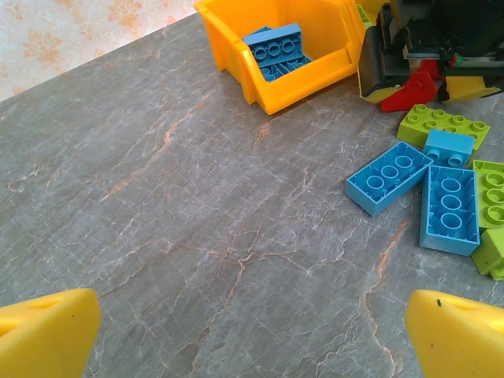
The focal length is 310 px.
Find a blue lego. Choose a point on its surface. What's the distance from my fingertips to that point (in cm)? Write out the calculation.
Where the fingertips would meet: at (252, 304), depth ≈ 9.4 cm
Blue lego: at (450, 149), depth ≈ 23.8 cm
Ahead = object depth − fingertip depth = 23.8 − 9.4 = 14.4 cm
Right of the fingertips ≈ 15.6 cm
Down from the fingertips ≈ -6.6 cm
Total distance = √(ahead² + right² + down²) = √(14.4² + 15.6² + (-6.6)²) = 22.2 cm
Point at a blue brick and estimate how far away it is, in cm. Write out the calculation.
Position in the image: (396, 171)
Opposite edges: (355, 202), (420, 153)
Size in the image = √((420 − 355)² + (202 − 153)²) = 81 px
Physical size ≈ 6.7 cm
Depth = focal length × physical size / size in the image = 310 × 6.7 / 81 = 25.6 cm
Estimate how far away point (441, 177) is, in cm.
24.3
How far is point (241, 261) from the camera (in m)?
0.249
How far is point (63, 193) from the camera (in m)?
0.335
